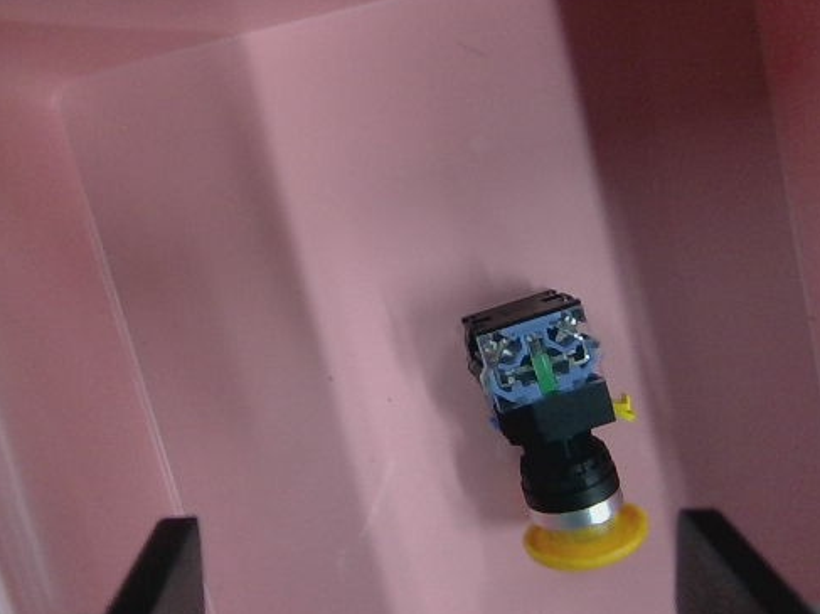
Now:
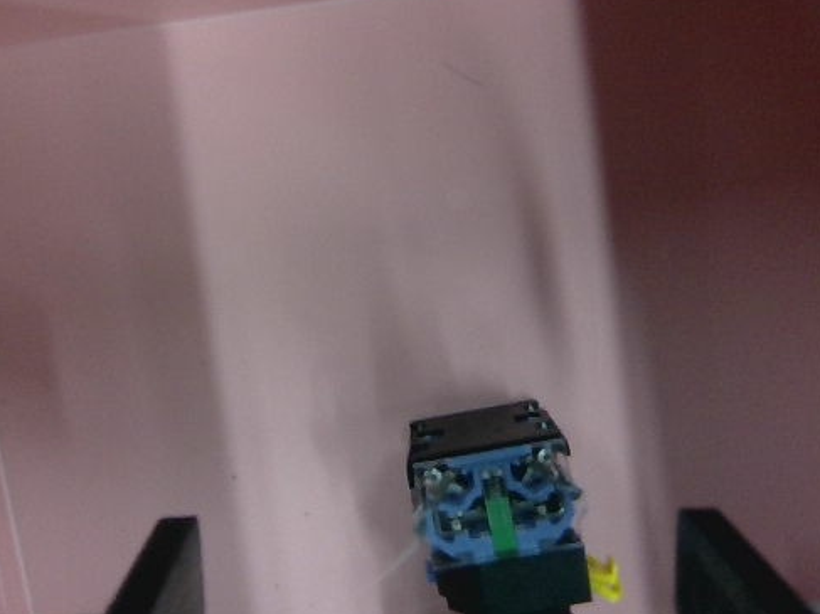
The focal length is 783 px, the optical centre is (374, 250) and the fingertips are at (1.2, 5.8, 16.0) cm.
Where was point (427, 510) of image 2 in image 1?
[490, 370]
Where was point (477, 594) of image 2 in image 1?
[532, 426]
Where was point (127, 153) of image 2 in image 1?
[223, 137]
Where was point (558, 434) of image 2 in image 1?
[578, 302]
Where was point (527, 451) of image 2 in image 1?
[558, 317]
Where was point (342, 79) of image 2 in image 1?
[383, 63]
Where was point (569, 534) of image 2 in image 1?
[594, 374]
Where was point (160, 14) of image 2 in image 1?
[240, 27]
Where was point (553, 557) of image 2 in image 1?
[584, 392]
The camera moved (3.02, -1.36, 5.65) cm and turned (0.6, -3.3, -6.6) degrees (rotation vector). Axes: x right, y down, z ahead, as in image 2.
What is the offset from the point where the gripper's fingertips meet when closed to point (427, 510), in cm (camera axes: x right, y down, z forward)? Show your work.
In image 1: (490, 370)
Lens distortion: small
With the camera's turn undone = (490, 370) rotated by (-0.6, 3.3, 6.6) degrees = (521, 395)
Shift in y = 395 − 510 = -115 px
Pixels from centre = 395 − 250 = 145 px
Depth = (focal length × move down − pixels from centre × move ahead) / shift = (783 × (-1.36) − 145 × 5.65) / (-115) = (-1064.88 − 819.25) / (-115) = -1884.13 / (-115) = 16.4 cm
Right of the camera = (x − centre x) × depth / focal length = (427 − 374) × 16.4 / 783 = 1.1 cm
Down from the camera = (y − centre y) × depth / focal length = (510 − 250) × 16.4 / 783 = 5.4 cm
Offset = (right, down, depth) − fingertips = (1.1, 5.4, 16.4) − (1.2, 5.8, 16.0) = (-0.1, -0.4, 0.4) cm
Between the fingers? yes
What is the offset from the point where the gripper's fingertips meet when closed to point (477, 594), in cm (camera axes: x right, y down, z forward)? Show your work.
In image 1: (532, 426)
Lens distortion: small
With the camera's turn undone = (532, 426) rotated by (-0.6, 3.3, 6.6) degrees = (558, 457)
Shift in y = 457 − 594 = -137 px
Pixels from centre = 457 − 250 = 207 px
Depth = (focal length × move down − pixels from centre × move ahead) / shift = (783 × (-1.36) − 207 × 5.65) / (-137) = (-1064.88 − 1169.55) / (-137) = -2234.43 / (-137) = 16.3 cm
Right of the camera = (x − centre x) × depth / focal length = (477 − 374) × 16.3 / 783 = 2.1 cm
Down from the camera = (y − centre y) × depth / focal length = (594 − 250) × 16.3 / 783 = 7.2 cm
Offset = (right, down, depth) − fingertips = (2.1, 7.2, 16.3) − (1.2, 5.8, 16.0) = (0.9, 1.4, 0.3) cm
Between the fingers? maybe
